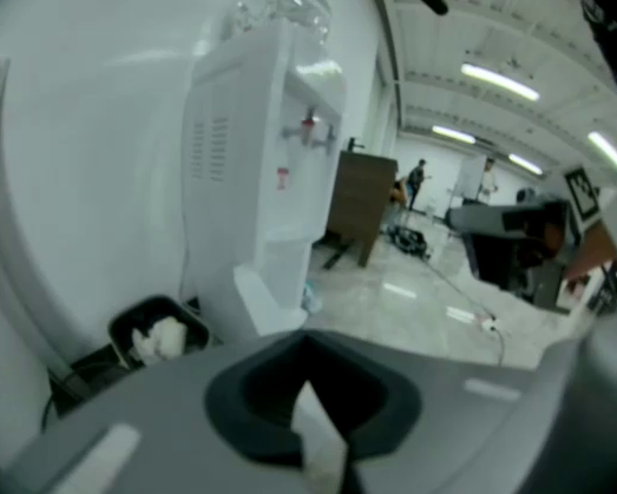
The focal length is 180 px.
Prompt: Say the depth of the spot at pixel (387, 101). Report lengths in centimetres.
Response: Close to 265.9 centimetres.

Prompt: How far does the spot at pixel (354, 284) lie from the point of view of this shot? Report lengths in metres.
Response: The camera is 1.039 metres from the spot at pixel (354, 284).

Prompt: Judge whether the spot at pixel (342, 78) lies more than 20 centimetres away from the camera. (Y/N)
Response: Y.

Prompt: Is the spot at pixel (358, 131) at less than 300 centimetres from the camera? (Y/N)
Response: Y.

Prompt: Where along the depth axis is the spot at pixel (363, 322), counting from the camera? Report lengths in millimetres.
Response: Around 773 millimetres.

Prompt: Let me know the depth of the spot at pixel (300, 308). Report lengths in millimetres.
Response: Depth: 705 millimetres.

